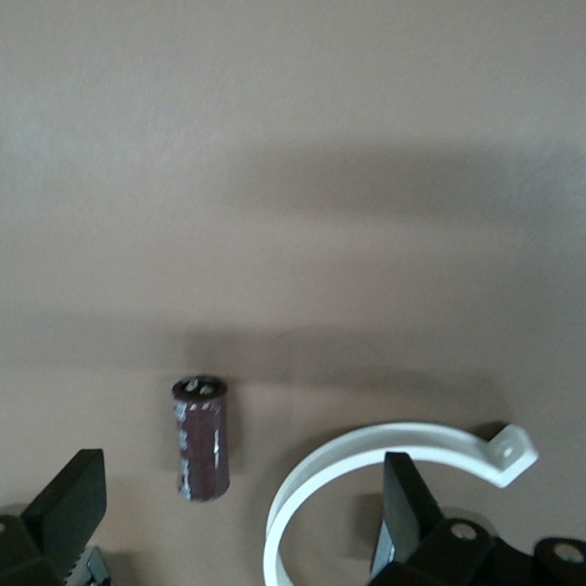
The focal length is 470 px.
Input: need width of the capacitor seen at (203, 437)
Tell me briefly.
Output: It measures about 26 millimeters.
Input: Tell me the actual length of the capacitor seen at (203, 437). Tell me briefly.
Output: 67 millimeters.
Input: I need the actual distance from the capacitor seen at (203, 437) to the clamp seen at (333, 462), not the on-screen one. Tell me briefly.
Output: It's about 71 millimeters.
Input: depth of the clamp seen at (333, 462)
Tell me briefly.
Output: I'd estimate 252 millimeters.
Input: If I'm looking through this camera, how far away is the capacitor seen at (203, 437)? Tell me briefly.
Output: It's 243 millimeters away.
